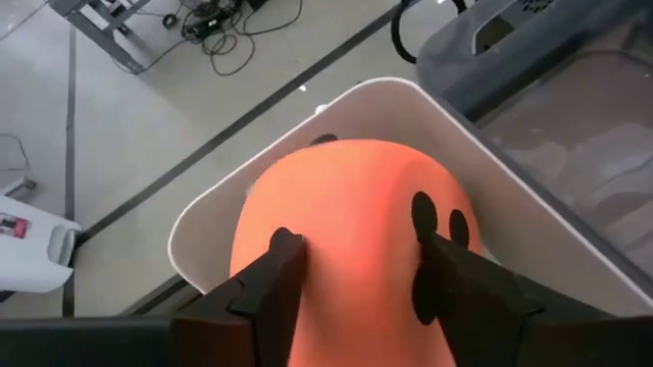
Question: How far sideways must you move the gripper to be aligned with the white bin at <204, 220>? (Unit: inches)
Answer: 2.7 inches left

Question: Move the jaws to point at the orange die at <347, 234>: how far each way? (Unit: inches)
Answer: 0.2 inches left / 0.4 inches up

